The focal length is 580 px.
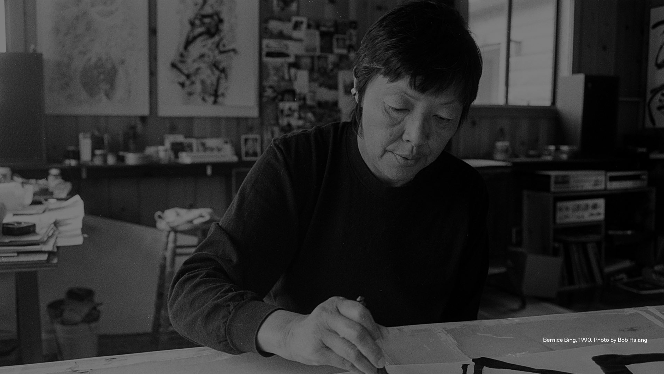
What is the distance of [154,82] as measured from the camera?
3.25 meters

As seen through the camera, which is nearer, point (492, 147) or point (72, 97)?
point (72, 97)

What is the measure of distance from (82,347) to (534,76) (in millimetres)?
3571

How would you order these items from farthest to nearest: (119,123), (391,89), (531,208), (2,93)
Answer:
(531,208)
(119,123)
(2,93)
(391,89)

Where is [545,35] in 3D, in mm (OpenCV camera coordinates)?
(1629, -1155, 4414)

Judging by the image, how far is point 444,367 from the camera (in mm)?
819

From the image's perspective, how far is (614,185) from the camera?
157 inches

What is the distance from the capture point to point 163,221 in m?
3.00

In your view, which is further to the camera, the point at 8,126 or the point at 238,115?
the point at 238,115

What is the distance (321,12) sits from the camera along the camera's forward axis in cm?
364

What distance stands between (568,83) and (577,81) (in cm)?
11

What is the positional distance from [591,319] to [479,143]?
126 inches

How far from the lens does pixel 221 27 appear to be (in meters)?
3.34

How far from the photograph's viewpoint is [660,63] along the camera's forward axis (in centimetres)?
459

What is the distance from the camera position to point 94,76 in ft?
10.1

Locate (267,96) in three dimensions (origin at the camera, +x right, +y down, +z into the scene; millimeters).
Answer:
(-391, -551, 3531)

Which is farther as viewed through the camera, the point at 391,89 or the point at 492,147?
the point at 492,147

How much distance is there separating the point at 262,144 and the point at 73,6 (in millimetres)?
1257

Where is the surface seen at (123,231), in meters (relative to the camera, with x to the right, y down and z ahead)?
(-1.14, 0.24, 3.19)

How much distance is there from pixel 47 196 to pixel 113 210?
2.77 feet

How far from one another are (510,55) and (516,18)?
279 millimetres

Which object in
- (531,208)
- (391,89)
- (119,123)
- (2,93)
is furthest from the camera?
(531,208)

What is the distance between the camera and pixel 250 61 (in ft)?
11.3
